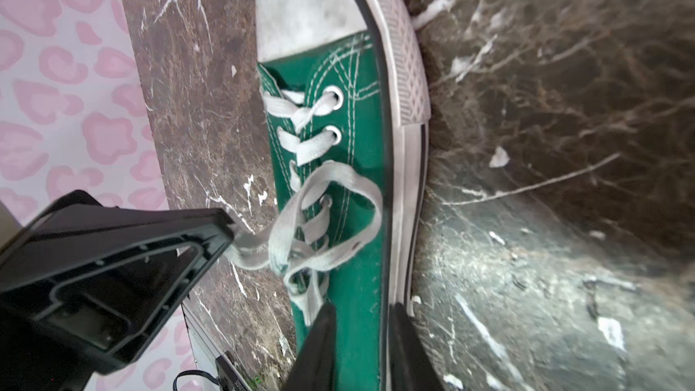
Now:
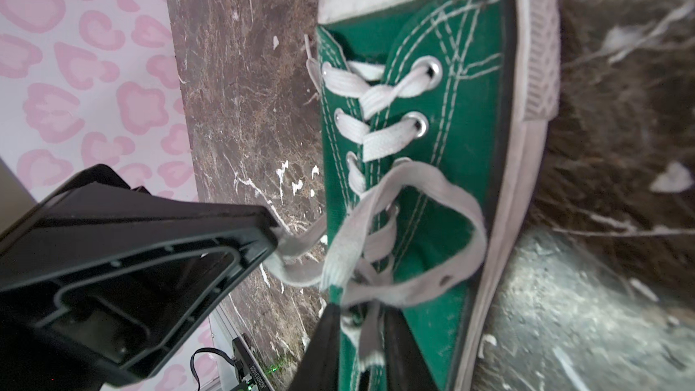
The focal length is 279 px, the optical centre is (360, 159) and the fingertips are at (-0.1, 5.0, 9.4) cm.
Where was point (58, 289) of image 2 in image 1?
[53, 286]
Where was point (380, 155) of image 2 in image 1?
[309, 160]
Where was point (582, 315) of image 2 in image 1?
[467, 265]
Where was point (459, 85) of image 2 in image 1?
[355, 104]
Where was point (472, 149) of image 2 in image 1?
[370, 149]
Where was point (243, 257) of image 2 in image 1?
[206, 251]
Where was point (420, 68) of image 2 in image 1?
[328, 94]
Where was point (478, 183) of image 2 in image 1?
[378, 174]
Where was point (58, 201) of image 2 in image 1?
[44, 221]
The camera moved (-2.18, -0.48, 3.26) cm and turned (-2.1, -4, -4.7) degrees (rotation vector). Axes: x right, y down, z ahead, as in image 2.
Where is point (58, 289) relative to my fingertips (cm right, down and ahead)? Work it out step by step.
Match in image 1: (53, 286)
Lens distortion: small
Corrected for the turn = (53, 286) rotated by (2.1, 4, 4.7) degrees = (89, 243)
Parallax in y = 243 - 289 = -46 px
Pixels from centre = 243 - 159 = 84 px
Depth = (focal length · move down - pixels from centre · move ahead) / parallax = (279 · (-0.48) - 84 · 3.26) / (-46) = (-133.92 - 273.84) / (-46) = -407.76 / (-46) = 8.9 cm
Right of the camera ≈ -9.7 cm
Down from the camera ≈ 3.9 cm
From the fingertips = (right, down, depth) - fingertips = (-9.7, 3.9, 8.9) - (-0.1, 5.0, 9.4) = (-9.6, -1.1, -0.5) cm
If I closed now, would that point be between the fingertips? no
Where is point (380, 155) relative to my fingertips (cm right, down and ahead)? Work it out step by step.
Match in image 1: (309, 160)
Lens distortion: small
Corrected for the turn = (309, 160) rotated by (2.1, 4, 4.7) degrees = (329, 146)
Parallax in x = 329 - 380 = -51 px
Pixels from centre = 329 - 360 = -31 px
Depth = (focal length · move right - pixels from centre · move ahead) / parallax = (279 · (-2.18) - (-31) · 3.26) / (-51) = (-608.22 - (-101.06)) / (-51) = -507.16 / (-51) = 9.9 cm
Right of the camera = (x - centre x) · depth / focal length = (380 - 360) · 9.9 / 279 = 0.7 cm
Down from the camera = (y - centre y) · depth / focal length = (155 - 159) · 9.9 / 279 = -0.1 cm
From the fingertips = (right, down, depth) - fingertips = (0.7, -0.1, 9.9) - (-0.1, 5.0, 9.4) = (0.8, -5.1, 0.5) cm
If I closed now, would that point be between the fingertips? no
